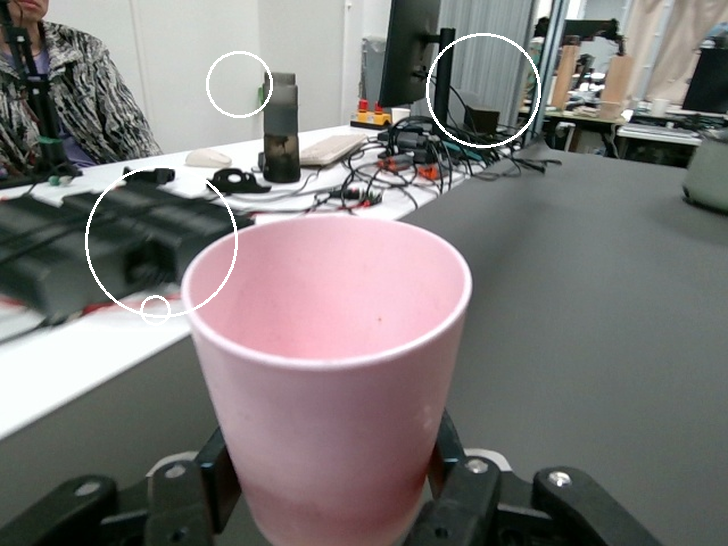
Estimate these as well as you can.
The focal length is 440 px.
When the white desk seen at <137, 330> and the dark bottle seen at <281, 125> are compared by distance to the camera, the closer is the white desk.
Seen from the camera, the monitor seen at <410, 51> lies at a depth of 105.4 cm.
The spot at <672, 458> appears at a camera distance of 30.5 cm.
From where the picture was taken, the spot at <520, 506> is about 10.4 cm away.
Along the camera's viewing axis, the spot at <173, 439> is 29.6 cm out.
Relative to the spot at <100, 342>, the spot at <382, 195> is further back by 48.8 cm.
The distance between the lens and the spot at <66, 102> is 125.3 cm.
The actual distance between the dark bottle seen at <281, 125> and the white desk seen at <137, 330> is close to 58.7 cm.
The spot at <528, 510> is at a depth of 10.2 cm.
